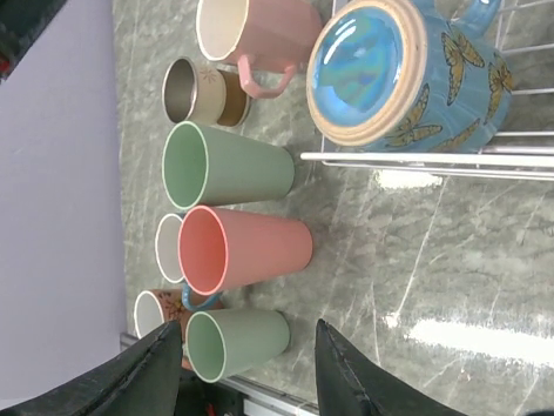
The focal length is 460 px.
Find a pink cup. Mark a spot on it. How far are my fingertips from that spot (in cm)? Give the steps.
Where the fingertips would meet: pixel (245, 332), depth ≈ 14.9 cm
Pink cup: pixel (228, 248), depth ≈ 41.9 cm
Ahead = object depth - fingertip depth = 41.9 - 14.9 = 27.0 cm
Right of the fingertips ≈ -2.5 cm
Down from the fingertips ≈ -4.2 cm
Total distance = √(ahead² + right² + down²) = √(27.0² + (-2.5)² + (-4.2)²) = 27.4 cm
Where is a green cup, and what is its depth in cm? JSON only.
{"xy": [213, 166], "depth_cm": 43.5}
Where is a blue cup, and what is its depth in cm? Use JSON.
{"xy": [403, 78], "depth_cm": 23.9}
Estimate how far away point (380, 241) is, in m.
0.444
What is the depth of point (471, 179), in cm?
37.3
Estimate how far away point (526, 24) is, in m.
0.333
